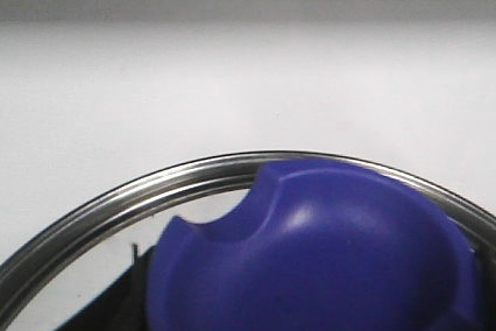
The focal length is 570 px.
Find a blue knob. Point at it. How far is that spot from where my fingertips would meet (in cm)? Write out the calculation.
Where the fingertips would meet: pixel (316, 289), depth: about 11.6 cm
Blue knob: pixel (313, 309), depth: about 10.6 cm
Forward = object depth - fingertip depth = 10.6 - 11.6 = -1.0 cm
Right of the fingertips: about 0.0 cm
Down from the fingertips: about 0.1 cm
Distance = sqrt(forward^2 + right^2 + down^2) = sqrt((-1.0)^2 + 0.0^2 + 0.1^2) = 1.0 cm
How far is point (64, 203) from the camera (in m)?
0.387
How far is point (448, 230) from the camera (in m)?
0.111
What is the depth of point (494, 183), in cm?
48.6
